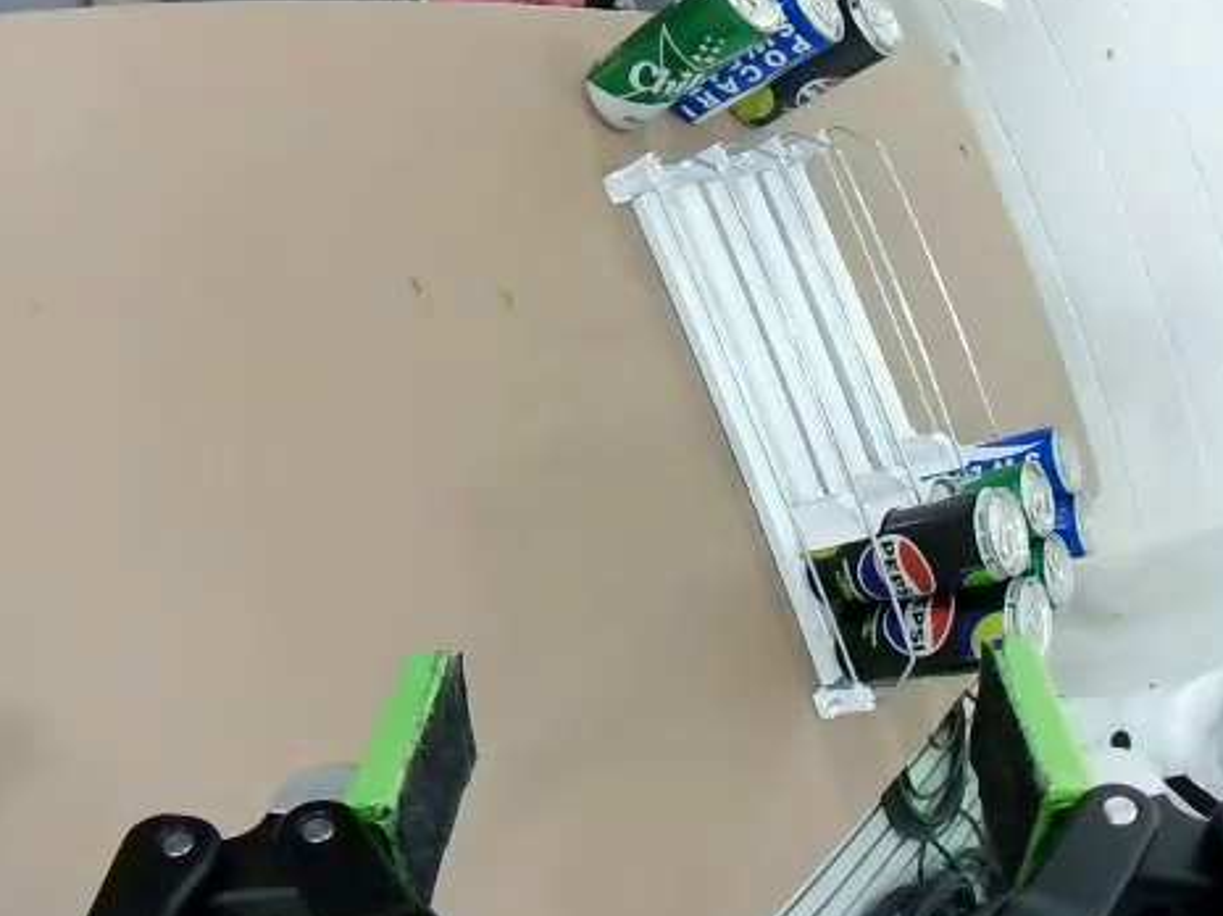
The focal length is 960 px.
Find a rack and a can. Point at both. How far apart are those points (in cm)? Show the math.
Rack: pixel (743, 240), depth ≈ 66.0 cm
Can: pixel (724, 17), depth ≈ 51.7 cm
Difference in the image plane ≈ 11.5 cm
Depth difference = 66.0 - 51.7 = 14.3 cm
Straight-line distance = √(difference in the image plane² + depth difference²) = √(11.5² + 14.3²) = 18.4 cm
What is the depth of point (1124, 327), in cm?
182.2
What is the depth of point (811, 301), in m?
0.697
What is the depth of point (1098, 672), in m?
1.988
